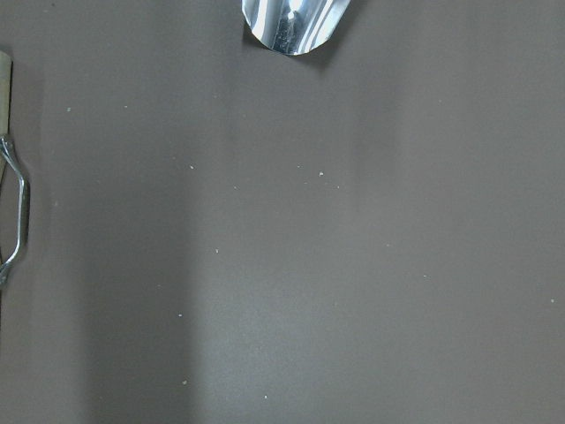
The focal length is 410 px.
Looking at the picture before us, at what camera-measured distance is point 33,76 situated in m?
0.31

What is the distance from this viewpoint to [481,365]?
34.7cm

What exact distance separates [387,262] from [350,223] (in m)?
0.04

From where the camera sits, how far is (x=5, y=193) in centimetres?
31.4

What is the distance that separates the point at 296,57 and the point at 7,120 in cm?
22.6

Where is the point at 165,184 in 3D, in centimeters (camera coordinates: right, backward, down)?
(-9.3, -32.2, -2.1)

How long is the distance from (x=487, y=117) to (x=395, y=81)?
8.2cm

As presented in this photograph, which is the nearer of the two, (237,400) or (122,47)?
(122,47)

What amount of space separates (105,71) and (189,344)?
22.6 centimetres

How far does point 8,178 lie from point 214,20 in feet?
0.66

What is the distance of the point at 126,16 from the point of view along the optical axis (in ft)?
1.02

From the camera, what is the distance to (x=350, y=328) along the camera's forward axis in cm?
33.9

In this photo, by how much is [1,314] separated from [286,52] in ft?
1.00

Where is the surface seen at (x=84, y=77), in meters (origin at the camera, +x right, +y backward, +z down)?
(-0.153, -0.314, -0.103)

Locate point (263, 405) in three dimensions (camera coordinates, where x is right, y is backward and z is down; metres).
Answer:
(-0.017, -0.339, 0.162)

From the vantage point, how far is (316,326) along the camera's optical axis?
337 mm

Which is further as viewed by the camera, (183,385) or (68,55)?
(183,385)

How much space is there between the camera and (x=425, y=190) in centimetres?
33.4

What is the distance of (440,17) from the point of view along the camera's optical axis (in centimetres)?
32.5

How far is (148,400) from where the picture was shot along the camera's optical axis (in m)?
0.33
